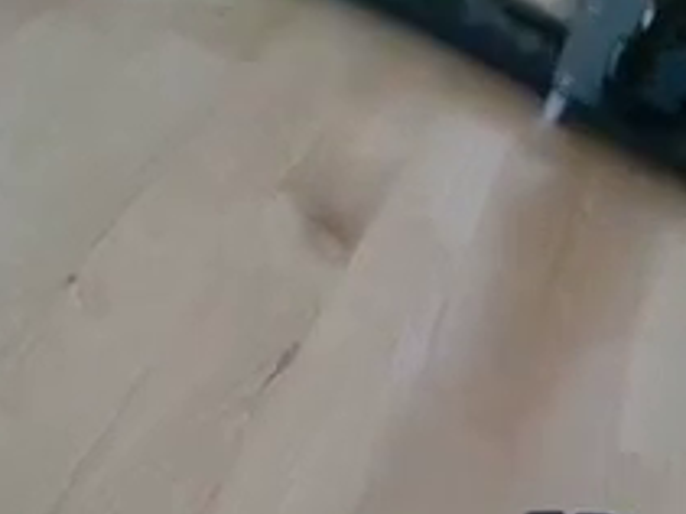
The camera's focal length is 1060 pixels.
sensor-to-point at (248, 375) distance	42 cm.
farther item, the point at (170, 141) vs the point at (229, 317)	The point at (170, 141).
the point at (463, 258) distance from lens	51 cm.
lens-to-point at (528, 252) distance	53 cm.
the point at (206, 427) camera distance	39 cm.
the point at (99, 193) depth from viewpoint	47 cm.
